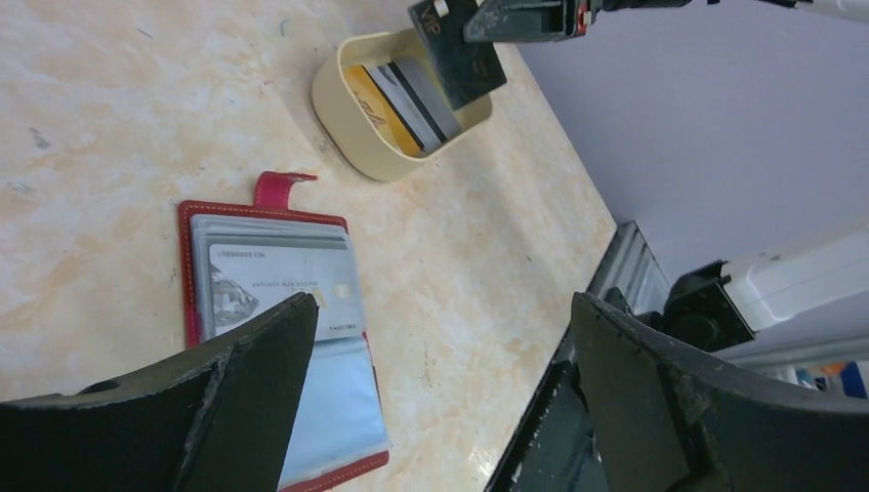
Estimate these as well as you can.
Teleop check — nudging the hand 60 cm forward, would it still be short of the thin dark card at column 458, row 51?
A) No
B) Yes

A

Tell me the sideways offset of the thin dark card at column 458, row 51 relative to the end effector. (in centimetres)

right 1.3 cm

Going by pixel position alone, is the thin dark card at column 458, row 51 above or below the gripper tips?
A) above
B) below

A

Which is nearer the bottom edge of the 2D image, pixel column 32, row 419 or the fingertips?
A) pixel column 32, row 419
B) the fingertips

A

